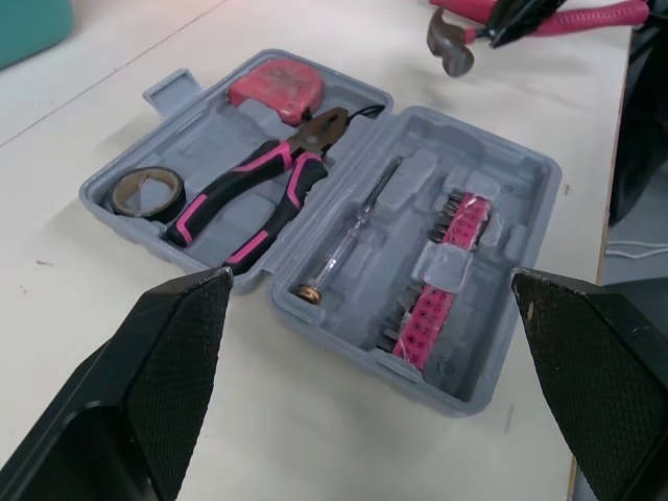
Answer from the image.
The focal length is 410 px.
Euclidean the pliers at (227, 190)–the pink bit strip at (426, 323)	5.5 inches
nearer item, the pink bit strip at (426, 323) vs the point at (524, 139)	the pink bit strip at (426, 323)
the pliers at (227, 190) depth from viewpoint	9.9 inches
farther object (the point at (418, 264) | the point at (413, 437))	the point at (418, 264)
